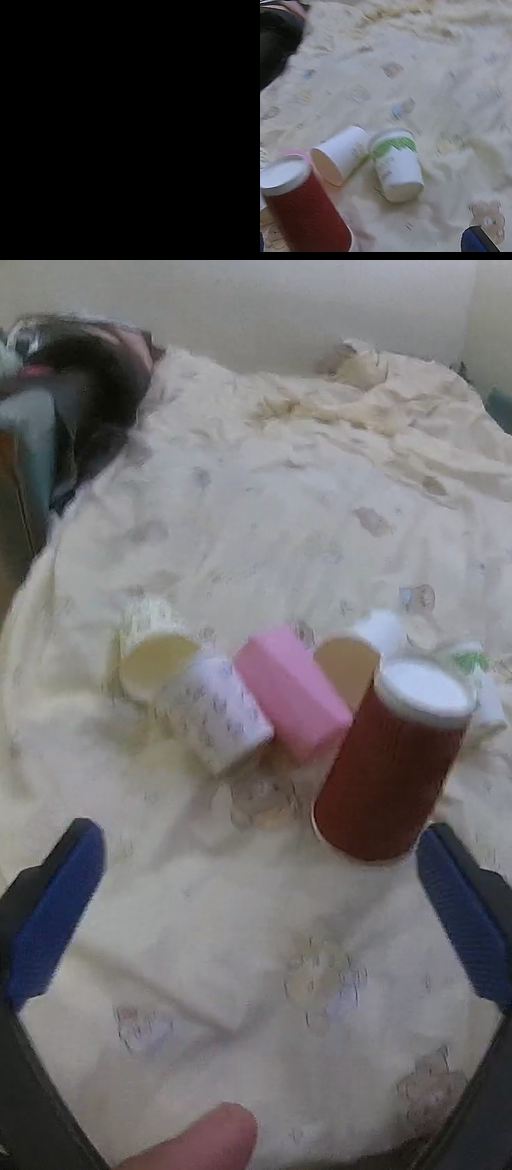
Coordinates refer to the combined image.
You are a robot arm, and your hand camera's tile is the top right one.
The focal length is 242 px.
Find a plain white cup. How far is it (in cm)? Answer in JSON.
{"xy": [340, 158], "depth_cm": 34.8}
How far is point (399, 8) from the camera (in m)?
1.029
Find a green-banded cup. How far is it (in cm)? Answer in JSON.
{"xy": [396, 164], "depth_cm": 30.4}
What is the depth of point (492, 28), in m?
0.589
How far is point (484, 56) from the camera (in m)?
0.496
